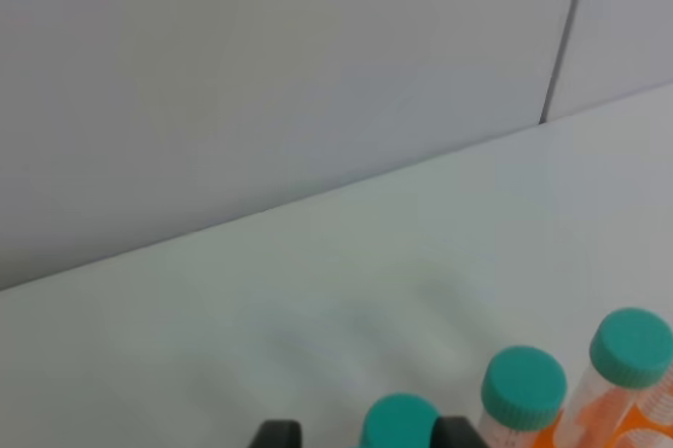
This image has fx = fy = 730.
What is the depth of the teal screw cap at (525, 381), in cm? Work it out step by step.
Real size: about 1.8 cm
Edges: (508, 427), (538, 350)
Apparent size = sqrt((538 - 508)^2 + (427 - 350)^2) = 83 px
Distance = focal length * real size / apparent size = 730 * 1.8 / 83 = 15.8 cm
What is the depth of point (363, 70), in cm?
34.0
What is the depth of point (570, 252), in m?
0.32
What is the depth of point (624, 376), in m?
0.17
